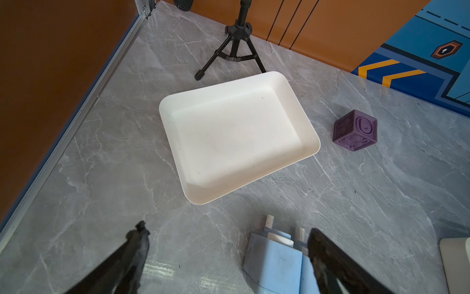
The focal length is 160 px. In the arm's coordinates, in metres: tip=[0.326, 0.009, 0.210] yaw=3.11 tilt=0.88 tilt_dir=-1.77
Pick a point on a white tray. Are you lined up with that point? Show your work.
White tray: at (175, 122)
Going straight down, the gripper lands at: (206, 224)
Error right in the image ≈ -0.069 m
Error up in the image ≈ 0.170 m
Image right, in the arm's axes = (cos(yaw), sin(yaw)) = (cos(3.11), sin(3.11)) = (-1.000, 0.032)
Image up, in the arm's axes = (-sin(yaw), cos(yaw)) = (-0.032, -1.000)
Move = error right × image right + error up × image up = -0.069 × (-1.000, 0.032) + 0.170 × (-0.032, -1.000) = (0.064, -0.172) m
Target = tip + move = (0.326, 0.009) + (0.064, -0.172) = (0.390, -0.163) m
Length of the move = √(0.064² + (-0.172)²) = 0.184 m
Lined up (within 0.02 m)? 0.184 ≥ 0.02, so no
